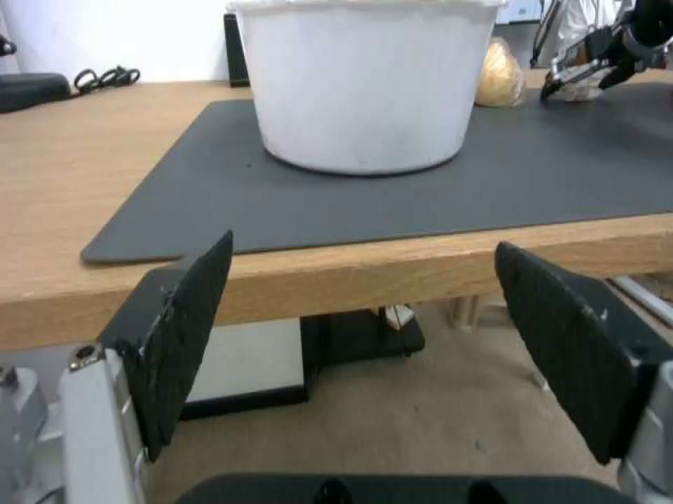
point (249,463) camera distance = 95.6 centimeters
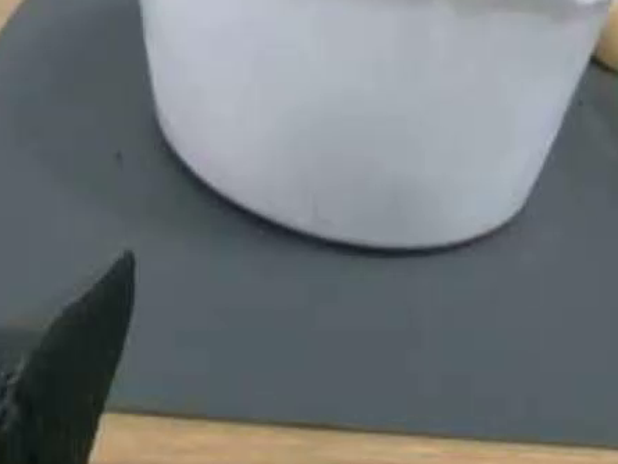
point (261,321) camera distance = 24.0 centimeters
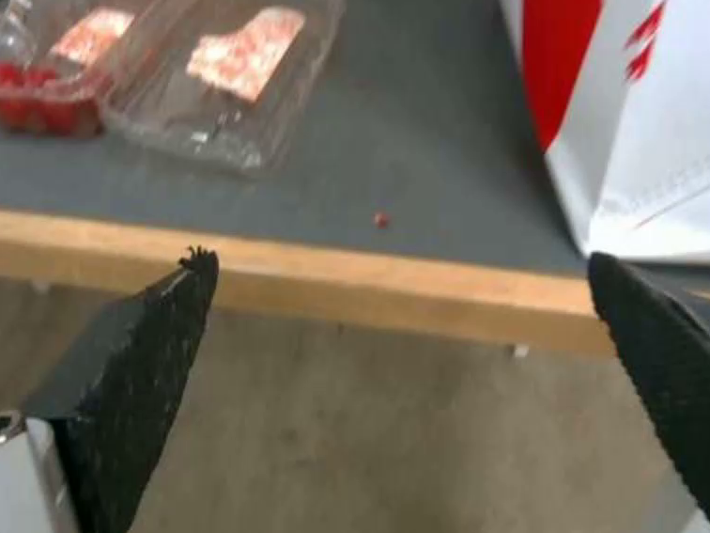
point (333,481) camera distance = 96.5 centimeters
